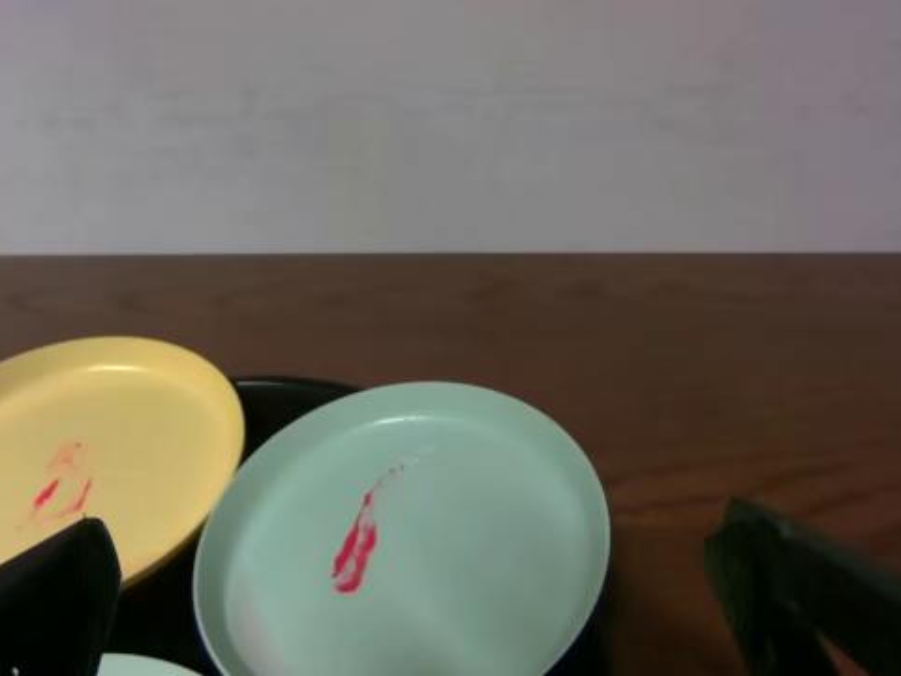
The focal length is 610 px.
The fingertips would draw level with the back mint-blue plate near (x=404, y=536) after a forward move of 15 centimeters.
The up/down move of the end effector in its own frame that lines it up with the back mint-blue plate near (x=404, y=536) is 13 centimeters down.
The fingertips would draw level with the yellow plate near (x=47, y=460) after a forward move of 20 centimeters.
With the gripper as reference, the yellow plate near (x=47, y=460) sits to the left.
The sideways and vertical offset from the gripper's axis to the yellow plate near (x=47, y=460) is 19 centimeters left and 13 centimeters down.
